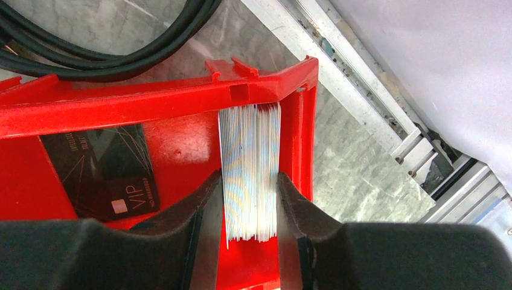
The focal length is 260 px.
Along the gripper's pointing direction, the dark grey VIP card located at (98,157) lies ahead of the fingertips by 0.018 metres.
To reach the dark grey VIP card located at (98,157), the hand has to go left.
